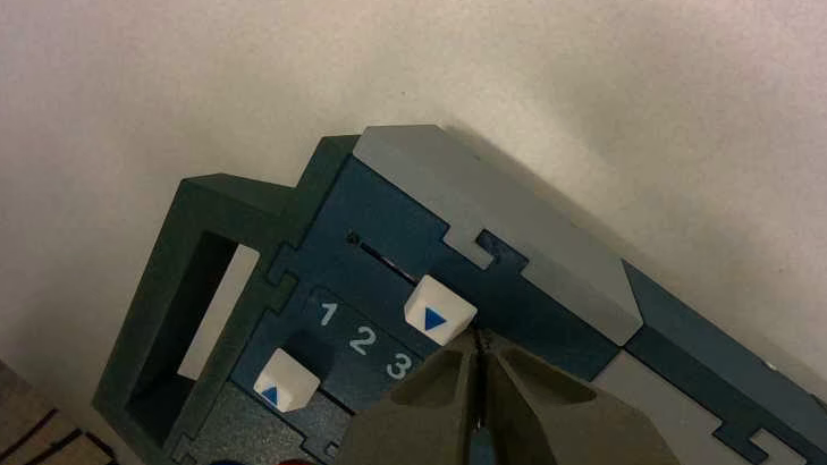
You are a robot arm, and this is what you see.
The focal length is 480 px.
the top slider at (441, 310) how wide 18 millimeters.
